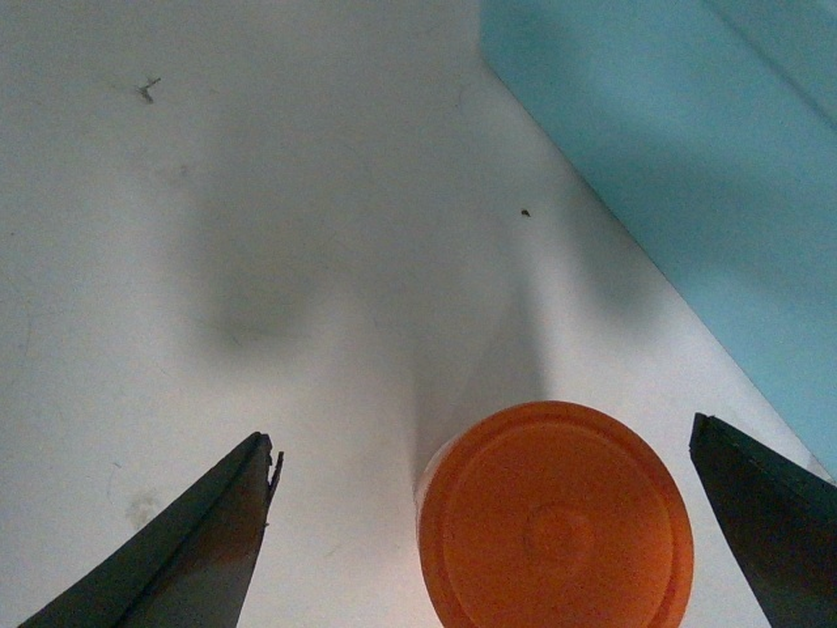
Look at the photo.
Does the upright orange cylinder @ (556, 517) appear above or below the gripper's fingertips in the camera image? below
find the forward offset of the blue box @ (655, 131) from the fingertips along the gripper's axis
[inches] 2.7
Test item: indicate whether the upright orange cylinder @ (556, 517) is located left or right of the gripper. right
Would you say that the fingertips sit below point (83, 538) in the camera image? no
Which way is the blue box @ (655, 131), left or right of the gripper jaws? right
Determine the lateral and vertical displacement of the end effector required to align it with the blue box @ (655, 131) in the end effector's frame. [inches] 2.2 to the right; 1.7 up
